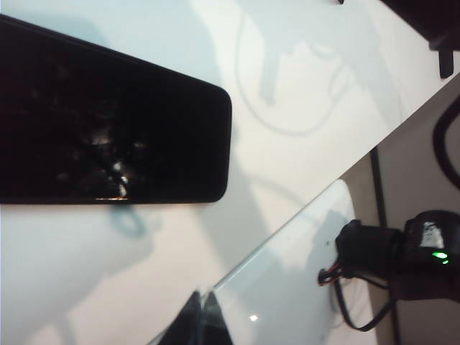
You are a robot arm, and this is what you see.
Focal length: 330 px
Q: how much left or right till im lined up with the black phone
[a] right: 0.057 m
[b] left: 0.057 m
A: b
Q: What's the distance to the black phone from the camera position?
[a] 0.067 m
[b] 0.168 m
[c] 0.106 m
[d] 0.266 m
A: b
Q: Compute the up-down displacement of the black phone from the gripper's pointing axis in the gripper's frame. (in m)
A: up: 0.019 m
